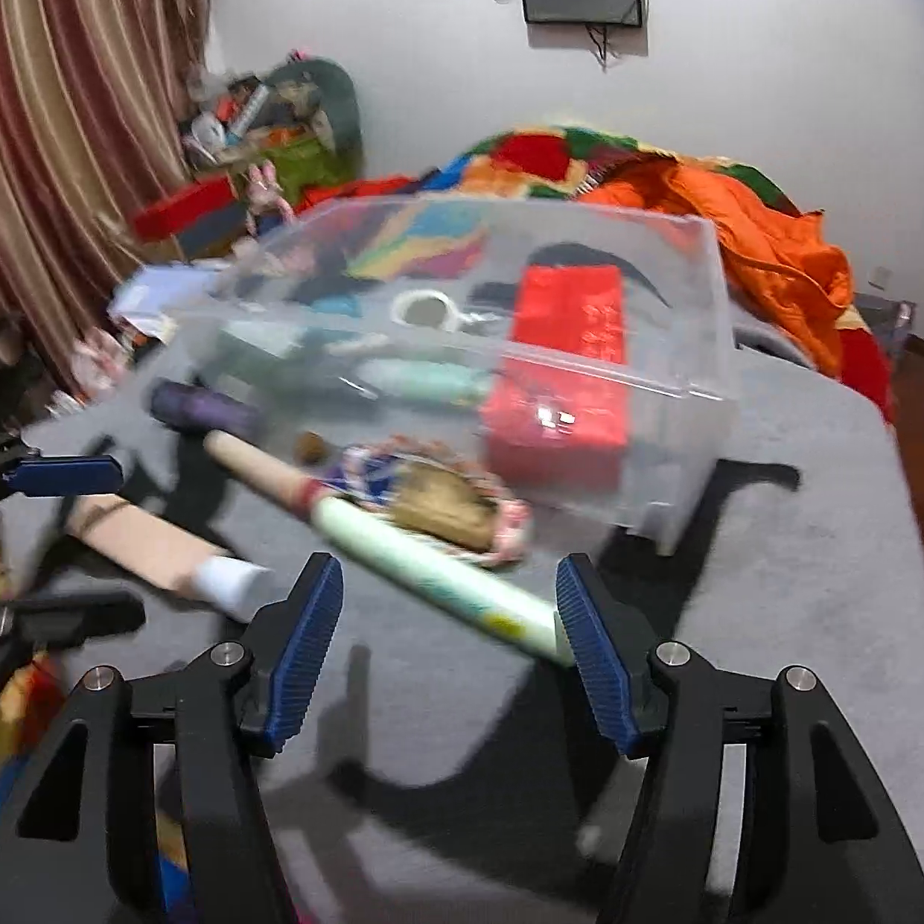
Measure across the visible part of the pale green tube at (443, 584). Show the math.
Real span ≈ 1.6 cm
Edges: (434, 604), (456, 560)
Span in the image = sqrt((456 - 434)^2 + (604 - 560)^2) = 49 px
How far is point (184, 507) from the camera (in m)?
0.193
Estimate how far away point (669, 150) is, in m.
1.238
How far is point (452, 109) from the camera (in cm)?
142.9
